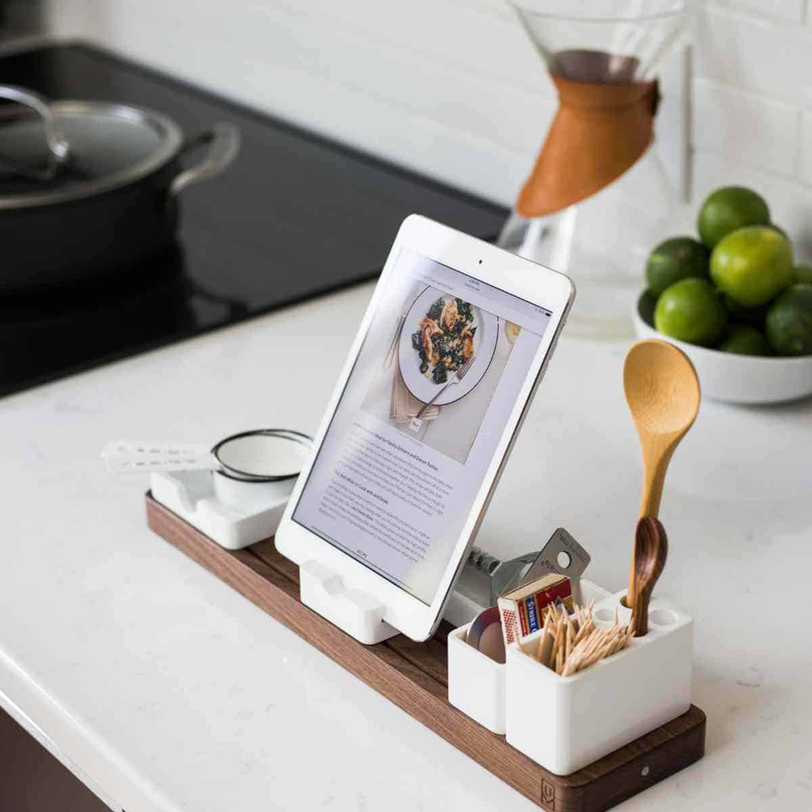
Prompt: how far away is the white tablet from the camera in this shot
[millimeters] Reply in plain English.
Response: Relative to the camera, the white tablet sits at a depth of 1107 millimetres.

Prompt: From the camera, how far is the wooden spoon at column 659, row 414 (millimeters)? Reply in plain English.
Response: The distance from the camera to the wooden spoon at column 659, row 414 is 1078 millimetres.

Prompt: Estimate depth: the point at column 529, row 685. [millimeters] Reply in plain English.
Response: The distance between the lens and the point at column 529, row 685 is 998 millimetres.

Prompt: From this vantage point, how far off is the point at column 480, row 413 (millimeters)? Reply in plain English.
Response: From where the picture was taken, the point at column 480, row 413 is about 1084 millimetres away.

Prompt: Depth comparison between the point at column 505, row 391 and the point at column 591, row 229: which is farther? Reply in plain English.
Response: For the point at column 505, row 391 versus the point at column 591, row 229, the deeper object is the point at column 591, row 229.

